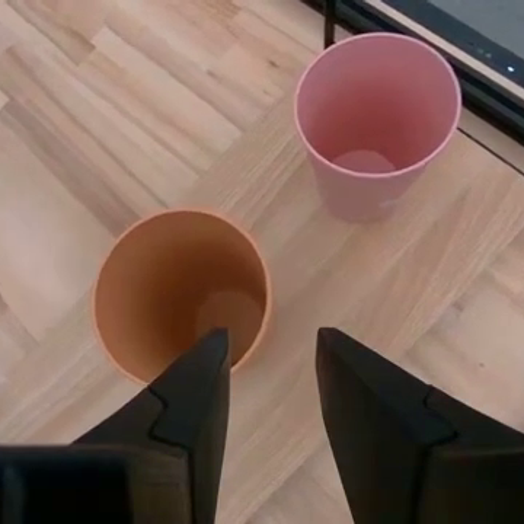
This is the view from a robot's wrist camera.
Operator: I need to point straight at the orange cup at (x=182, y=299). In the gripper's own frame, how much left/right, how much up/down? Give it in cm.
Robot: Left by 4.5 centimeters, then down by 7.3 centimeters
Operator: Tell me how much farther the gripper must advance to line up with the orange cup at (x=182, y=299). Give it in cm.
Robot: 18.4 centimeters
